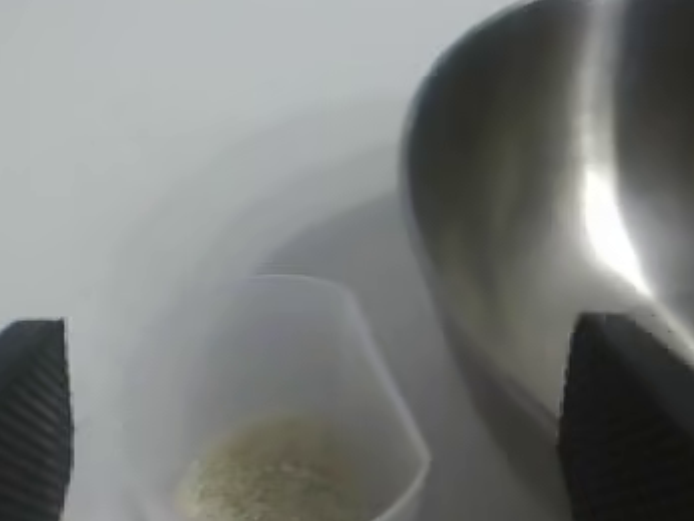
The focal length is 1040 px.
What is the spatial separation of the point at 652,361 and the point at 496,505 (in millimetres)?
212

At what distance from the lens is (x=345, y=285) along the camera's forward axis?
363 millimetres

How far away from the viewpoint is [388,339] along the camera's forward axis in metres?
0.348

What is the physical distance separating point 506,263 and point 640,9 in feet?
0.322

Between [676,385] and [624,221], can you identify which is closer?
[676,385]

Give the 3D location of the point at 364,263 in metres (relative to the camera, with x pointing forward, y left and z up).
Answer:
(0.371, -0.006, -0.001)

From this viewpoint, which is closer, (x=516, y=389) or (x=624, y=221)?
(x=516, y=389)

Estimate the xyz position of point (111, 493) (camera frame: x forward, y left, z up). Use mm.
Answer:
(309, 68, -67)

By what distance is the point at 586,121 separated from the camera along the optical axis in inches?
14.14

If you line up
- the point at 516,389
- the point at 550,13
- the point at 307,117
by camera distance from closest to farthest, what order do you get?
the point at 516,389 < the point at 550,13 < the point at 307,117

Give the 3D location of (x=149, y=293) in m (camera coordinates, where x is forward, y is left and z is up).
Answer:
(0.359, 0.068, -0.011)

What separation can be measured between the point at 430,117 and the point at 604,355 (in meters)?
0.197

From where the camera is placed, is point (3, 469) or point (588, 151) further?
point (588, 151)

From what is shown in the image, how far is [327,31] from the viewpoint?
1.522ft

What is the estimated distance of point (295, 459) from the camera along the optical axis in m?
0.296

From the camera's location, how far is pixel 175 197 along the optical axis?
0.390 m

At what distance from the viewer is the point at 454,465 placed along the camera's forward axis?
31.9 cm

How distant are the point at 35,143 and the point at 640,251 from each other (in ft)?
0.768

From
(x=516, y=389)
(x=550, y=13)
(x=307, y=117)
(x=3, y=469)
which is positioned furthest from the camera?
(x=307, y=117)

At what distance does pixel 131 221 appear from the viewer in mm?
381

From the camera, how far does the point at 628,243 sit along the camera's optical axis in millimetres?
364

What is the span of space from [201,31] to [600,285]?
0.215 meters

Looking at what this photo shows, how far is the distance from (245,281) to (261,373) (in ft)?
0.150
